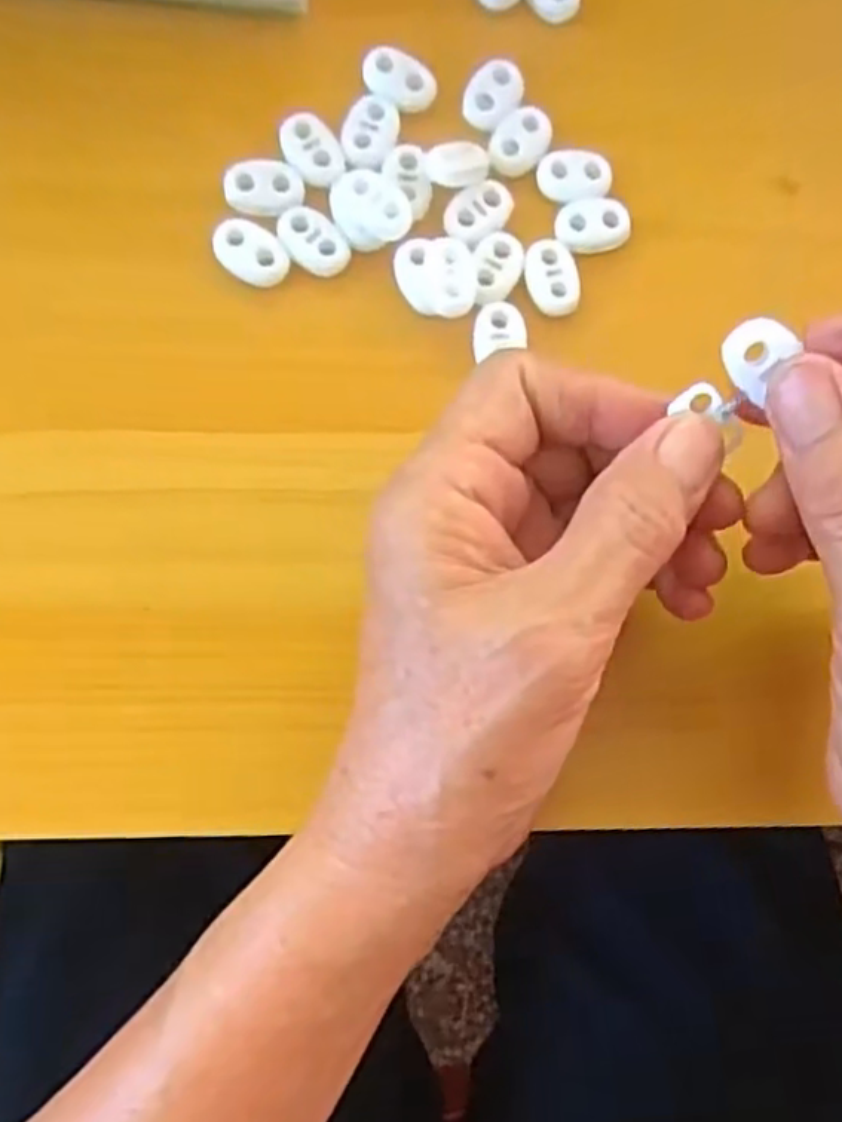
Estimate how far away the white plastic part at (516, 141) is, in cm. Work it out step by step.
Edge pixels: (543, 111), (496, 171)
Physical size ≈ 2.3 cm
Size in the image = √((543 - 496)² + (171 - 111)²) = 76 px
Focal length ≈ 940 px
Depth = focal length × physical size / size in the image = 940 × 2.3 / 76 = 28.4 cm
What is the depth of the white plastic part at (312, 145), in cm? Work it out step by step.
Edge pixels: (284, 119), (339, 177)
Physical size ≈ 2.3 cm
Size in the image = √((339 - 284)² + (177 - 119)²) = 80 px
Depth = focal length × physical size / size in the image = 940 × 2.3 / 80 = 27.0 cm
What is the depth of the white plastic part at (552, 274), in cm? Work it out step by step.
Edge pixels: (552, 239), (552, 318)
Physical size ≈ 2.3 cm
Size in the image = 318 - 239 = 79 px
Depth = focal length × physical size / size in the image = 940 × 2.3 / 79 = 27.4 cm
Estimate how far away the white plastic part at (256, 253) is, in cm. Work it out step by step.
Edge pixels: (216, 226), (283, 280)
Physical size ≈ 2.5 cm
Size in the image = √((283 - 216)² + (280 - 226)²) = 86 px
Depth = focal length × physical size / size in the image = 940 × 2.5 / 86 = 27.3 cm
